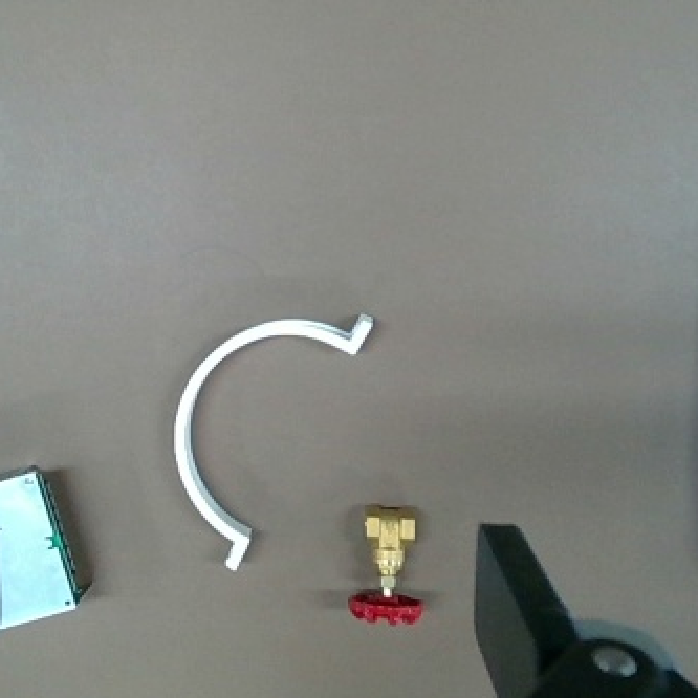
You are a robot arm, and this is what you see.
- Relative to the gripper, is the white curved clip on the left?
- Yes
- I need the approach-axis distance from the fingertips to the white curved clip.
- Approximately 38.5 cm
